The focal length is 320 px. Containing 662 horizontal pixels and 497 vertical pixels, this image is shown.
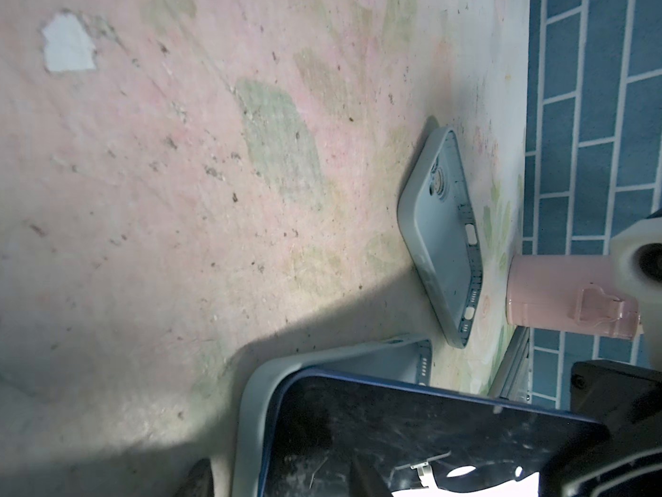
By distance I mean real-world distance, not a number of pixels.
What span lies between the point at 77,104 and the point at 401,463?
133 millimetres

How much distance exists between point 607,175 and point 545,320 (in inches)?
8.75

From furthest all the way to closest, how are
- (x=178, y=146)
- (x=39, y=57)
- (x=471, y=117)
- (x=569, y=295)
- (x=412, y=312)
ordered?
(x=569, y=295), (x=471, y=117), (x=412, y=312), (x=178, y=146), (x=39, y=57)

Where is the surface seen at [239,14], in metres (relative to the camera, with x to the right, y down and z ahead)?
(-0.028, -0.064, 0.100)

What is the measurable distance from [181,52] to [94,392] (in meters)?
0.082

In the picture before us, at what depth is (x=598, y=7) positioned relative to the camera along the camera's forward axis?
49.3 cm

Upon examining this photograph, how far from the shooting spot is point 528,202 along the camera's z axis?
0.576 m

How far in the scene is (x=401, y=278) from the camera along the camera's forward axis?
19.3 centimetres

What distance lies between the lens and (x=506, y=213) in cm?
42.2

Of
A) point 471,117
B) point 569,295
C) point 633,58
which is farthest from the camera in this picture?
point 633,58

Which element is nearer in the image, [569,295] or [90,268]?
[90,268]

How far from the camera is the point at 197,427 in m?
0.083

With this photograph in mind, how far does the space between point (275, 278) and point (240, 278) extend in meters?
0.015

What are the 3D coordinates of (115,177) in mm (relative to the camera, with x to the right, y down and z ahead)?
(-50, -15, 69)

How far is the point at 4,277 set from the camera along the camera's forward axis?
52mm

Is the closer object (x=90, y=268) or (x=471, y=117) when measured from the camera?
(x=90, y=268)

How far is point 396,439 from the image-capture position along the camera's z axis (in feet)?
0.353

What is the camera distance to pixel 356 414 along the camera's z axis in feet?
0.329

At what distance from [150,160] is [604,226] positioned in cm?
62.8

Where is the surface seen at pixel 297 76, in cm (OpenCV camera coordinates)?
(-1.3, -5.6, 12.0)

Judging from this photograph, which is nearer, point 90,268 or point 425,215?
point 90,268

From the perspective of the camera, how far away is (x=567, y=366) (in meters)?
0.606
